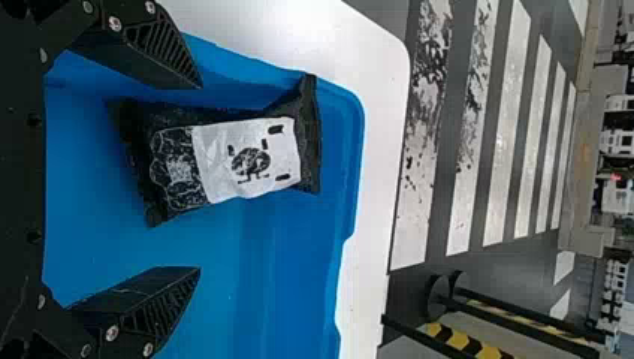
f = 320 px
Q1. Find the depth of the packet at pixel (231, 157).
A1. Approximately 206 mm

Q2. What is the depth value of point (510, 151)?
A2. Approximately 3154 mm

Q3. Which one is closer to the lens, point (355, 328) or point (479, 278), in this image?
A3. Point (355, 328)

